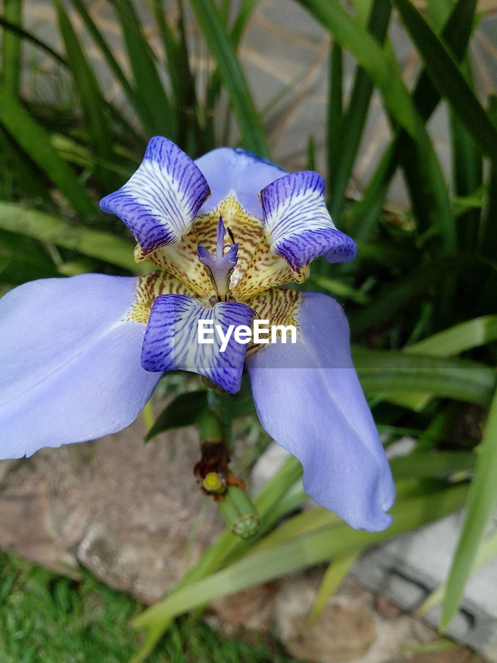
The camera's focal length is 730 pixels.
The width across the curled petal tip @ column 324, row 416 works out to 1 inch.
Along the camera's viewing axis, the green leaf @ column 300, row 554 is 9 inches out.
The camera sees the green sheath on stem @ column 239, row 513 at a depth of 7 inches.
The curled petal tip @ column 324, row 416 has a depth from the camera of 7 inches.
